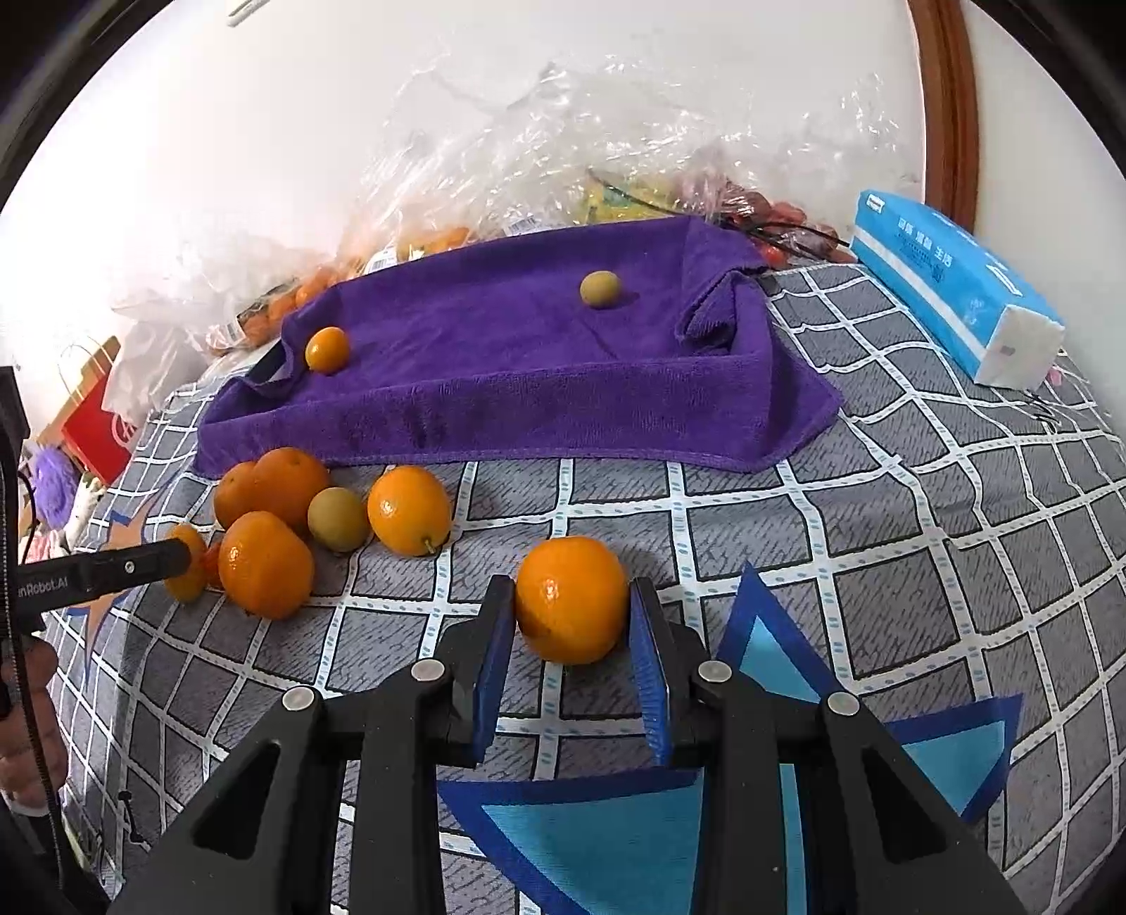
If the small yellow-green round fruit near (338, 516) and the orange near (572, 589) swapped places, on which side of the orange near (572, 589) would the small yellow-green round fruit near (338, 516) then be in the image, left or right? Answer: right
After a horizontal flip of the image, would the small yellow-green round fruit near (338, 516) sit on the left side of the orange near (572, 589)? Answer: no
